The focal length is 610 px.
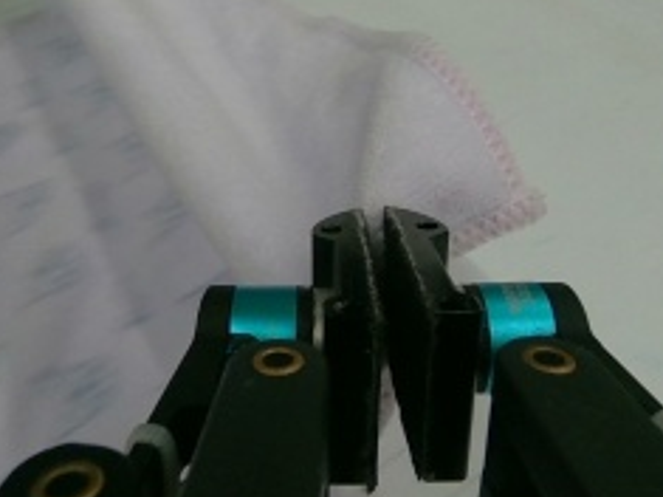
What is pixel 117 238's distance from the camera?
0.253 metres

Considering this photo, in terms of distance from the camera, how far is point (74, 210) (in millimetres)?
264

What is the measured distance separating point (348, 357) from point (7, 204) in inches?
9.44

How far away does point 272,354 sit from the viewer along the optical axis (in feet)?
0.234

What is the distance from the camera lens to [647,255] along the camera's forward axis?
23.8 cm

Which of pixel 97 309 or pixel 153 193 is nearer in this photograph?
pixel 97 309

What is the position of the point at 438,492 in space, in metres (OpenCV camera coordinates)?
(0.033, 0.075, 0.189)

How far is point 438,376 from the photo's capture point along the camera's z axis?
80 mm

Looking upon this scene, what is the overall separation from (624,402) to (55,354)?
0.208 meters

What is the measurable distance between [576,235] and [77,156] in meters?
0.223

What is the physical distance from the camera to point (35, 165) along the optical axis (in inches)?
11.08

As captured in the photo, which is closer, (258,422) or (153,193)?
(258,422)

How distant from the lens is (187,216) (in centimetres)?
25.9

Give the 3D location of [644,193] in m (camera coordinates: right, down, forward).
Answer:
(0.129, -0.023, 0.257)

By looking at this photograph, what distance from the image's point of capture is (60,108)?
30.5cm

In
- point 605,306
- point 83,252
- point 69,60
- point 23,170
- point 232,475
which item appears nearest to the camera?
point 232,475

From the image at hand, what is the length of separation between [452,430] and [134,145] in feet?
0.797
